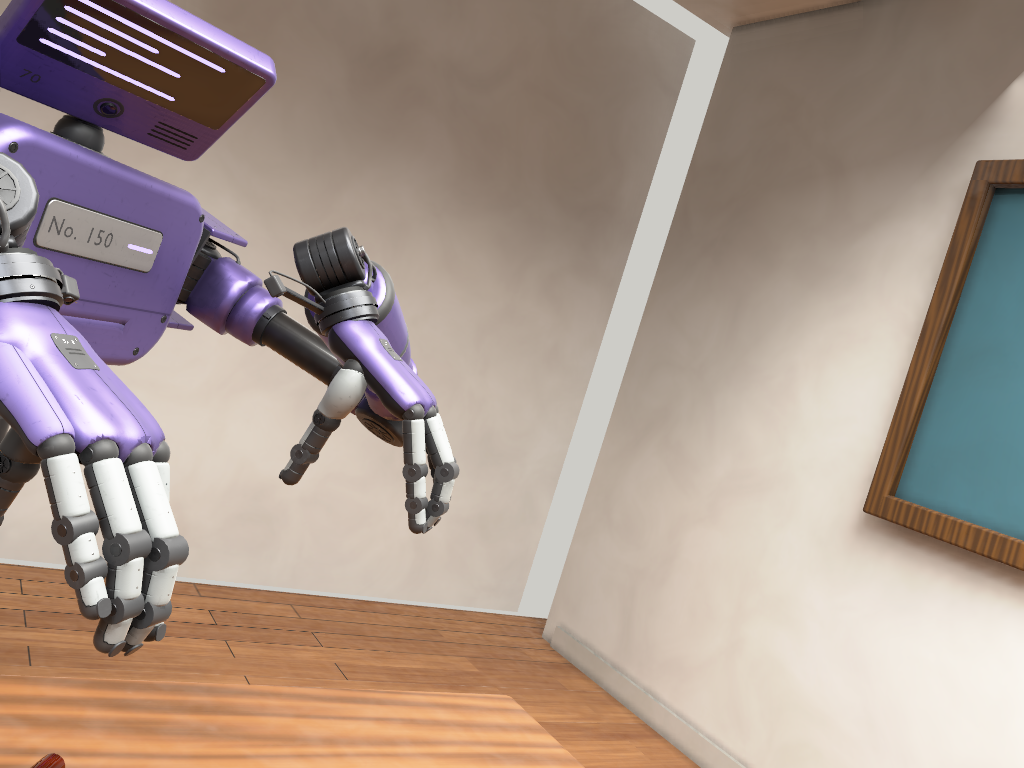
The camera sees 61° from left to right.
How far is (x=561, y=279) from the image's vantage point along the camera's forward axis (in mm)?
4197

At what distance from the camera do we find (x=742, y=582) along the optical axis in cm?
329.3

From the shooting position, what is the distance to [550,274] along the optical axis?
415.9 cm

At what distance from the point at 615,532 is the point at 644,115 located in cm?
201.3

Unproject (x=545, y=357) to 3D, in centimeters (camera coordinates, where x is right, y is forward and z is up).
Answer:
(16.2, 423.7, 12.8)

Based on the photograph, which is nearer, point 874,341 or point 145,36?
point 145,36

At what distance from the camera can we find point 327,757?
1.086m

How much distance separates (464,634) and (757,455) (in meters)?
1.514

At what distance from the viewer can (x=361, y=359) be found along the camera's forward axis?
3.908 feet

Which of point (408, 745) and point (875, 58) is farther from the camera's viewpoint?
point (875, 58)

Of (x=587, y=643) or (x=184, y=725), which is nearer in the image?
(x=184, y=725)

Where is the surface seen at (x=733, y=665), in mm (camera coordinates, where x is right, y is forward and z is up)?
(821, 3241, -1044)

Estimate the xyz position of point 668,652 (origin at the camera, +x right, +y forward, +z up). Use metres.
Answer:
(0.628, 3.510, -1.078)

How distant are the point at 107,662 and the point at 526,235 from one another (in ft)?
8.020

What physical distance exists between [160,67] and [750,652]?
9.115 feet

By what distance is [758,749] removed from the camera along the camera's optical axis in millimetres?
3074

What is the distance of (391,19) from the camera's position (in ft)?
11.576

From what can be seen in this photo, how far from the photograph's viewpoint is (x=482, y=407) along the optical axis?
161.69 inches

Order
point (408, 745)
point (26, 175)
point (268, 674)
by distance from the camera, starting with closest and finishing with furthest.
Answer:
point (26, 175)
point (408, 745)
point (268, 674)

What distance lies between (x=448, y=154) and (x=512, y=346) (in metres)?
0.930

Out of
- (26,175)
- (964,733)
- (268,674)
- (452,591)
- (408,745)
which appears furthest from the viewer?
(452,591)

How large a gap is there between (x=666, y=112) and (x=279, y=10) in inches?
76.29

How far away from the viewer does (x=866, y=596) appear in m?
2.876
